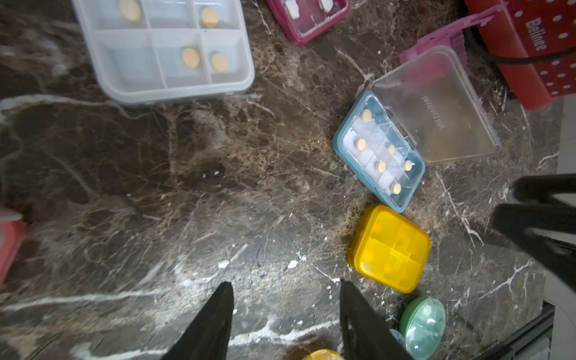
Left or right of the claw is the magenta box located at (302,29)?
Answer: right
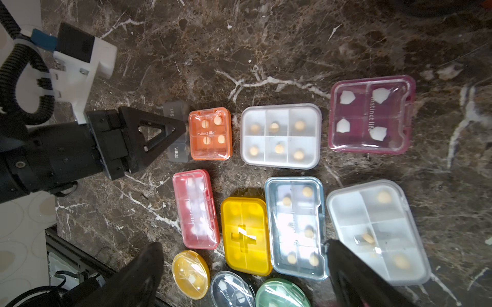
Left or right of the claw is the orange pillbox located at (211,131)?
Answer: left
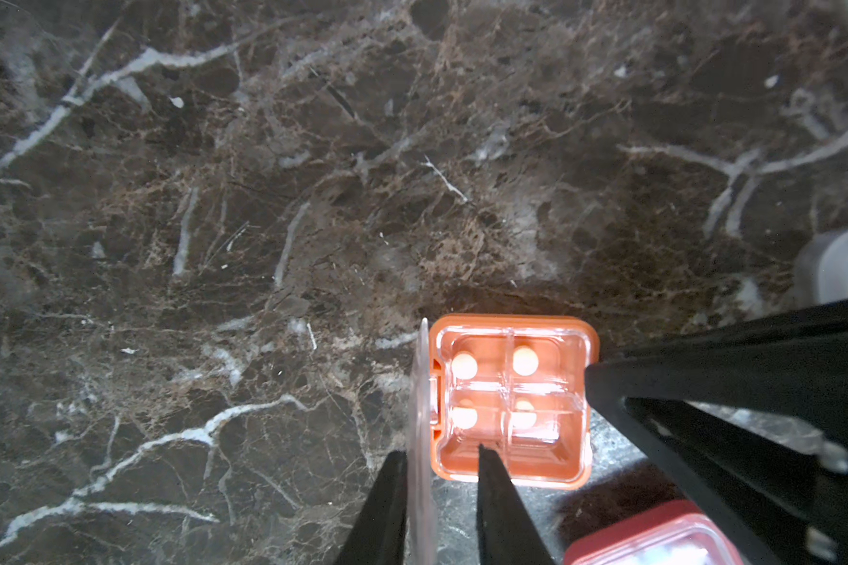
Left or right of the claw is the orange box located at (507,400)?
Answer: right
